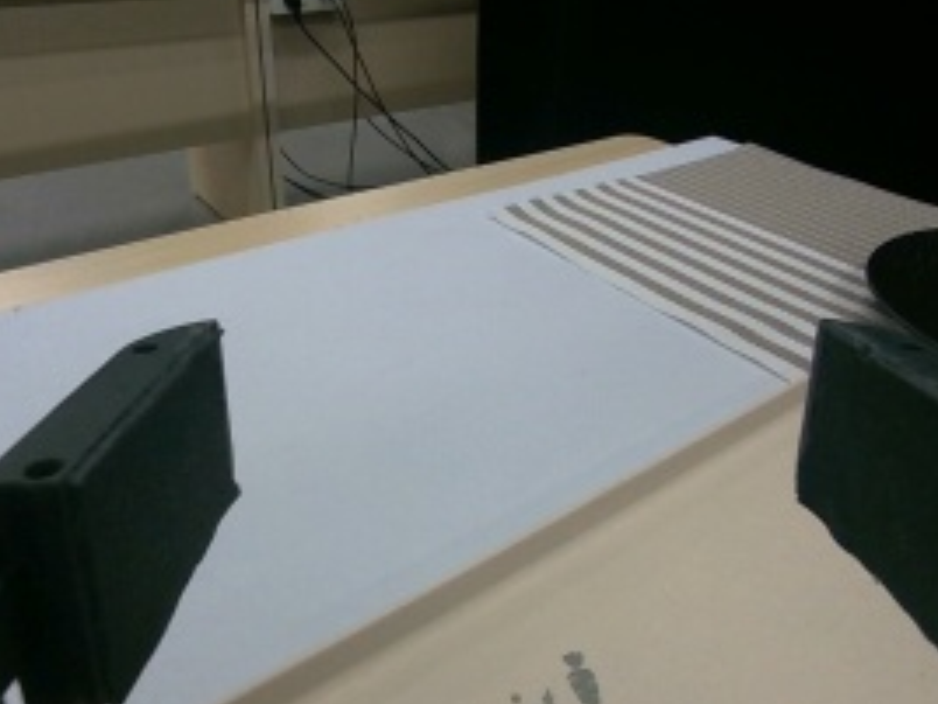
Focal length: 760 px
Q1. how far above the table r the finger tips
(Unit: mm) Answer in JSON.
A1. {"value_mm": 147}

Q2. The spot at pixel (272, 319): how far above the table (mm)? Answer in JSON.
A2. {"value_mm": 0}

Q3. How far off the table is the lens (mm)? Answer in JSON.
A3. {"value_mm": 208}

